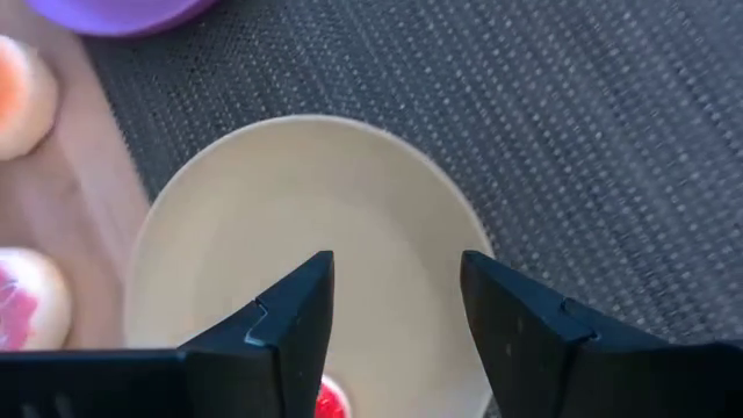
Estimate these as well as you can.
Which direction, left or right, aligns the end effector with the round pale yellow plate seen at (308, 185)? Left
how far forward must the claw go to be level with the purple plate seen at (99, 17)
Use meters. 0.169 m
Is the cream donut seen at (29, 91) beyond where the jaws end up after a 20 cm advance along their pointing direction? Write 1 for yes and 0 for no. 0
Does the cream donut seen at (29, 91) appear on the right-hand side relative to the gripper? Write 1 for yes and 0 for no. 0
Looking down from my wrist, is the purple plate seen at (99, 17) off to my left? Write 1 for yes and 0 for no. 1
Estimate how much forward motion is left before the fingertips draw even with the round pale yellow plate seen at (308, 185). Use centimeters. 10.2 cm
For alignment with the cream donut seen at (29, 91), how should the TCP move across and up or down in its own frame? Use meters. Left 0.224 m / up 0.043 m
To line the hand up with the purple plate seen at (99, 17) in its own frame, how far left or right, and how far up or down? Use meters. Left 0.182 m / up 0.086 m
